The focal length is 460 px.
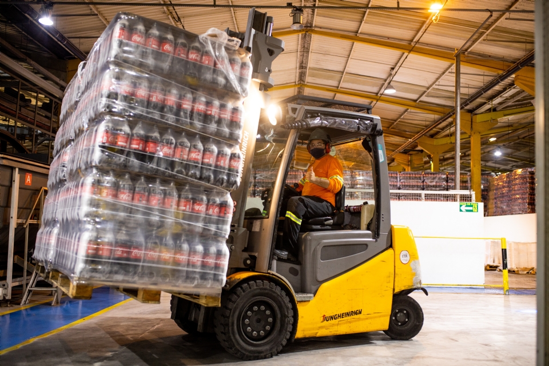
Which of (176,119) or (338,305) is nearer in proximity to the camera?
(176,119)

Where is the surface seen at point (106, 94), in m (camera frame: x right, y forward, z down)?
(-1.23, 3.33, -0.64)

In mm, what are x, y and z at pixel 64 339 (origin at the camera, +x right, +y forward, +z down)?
(-2256, 4914, 1690)

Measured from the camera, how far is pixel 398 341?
5.52 meters

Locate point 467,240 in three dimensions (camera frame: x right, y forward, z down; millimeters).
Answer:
(5073, 12000, 1511)

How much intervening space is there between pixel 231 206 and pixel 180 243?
1.81 feet

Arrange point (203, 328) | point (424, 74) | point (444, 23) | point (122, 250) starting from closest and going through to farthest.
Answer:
1. point (122, 250)
2. point (203, 328)
3. point (444, 23)
4. point (424, 74)

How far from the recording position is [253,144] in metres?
4.57

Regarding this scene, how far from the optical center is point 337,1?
12266mm

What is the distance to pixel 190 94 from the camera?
3.66m

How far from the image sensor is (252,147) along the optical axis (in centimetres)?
459

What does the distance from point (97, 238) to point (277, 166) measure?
7.11 ft

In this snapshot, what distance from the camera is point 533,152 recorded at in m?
27.5

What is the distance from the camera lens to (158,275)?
3.45 meters

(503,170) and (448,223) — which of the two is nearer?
(448,223)

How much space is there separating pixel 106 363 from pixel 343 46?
41.6ft

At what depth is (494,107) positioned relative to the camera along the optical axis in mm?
17891

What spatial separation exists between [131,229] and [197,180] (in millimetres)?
635

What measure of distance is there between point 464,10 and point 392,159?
20294 mm

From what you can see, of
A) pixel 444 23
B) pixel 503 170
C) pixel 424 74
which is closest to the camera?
pixel 444 23

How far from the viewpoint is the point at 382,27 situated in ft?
42.7

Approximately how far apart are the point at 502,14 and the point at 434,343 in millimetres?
9001

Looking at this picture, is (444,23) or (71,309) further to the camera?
(444,23)
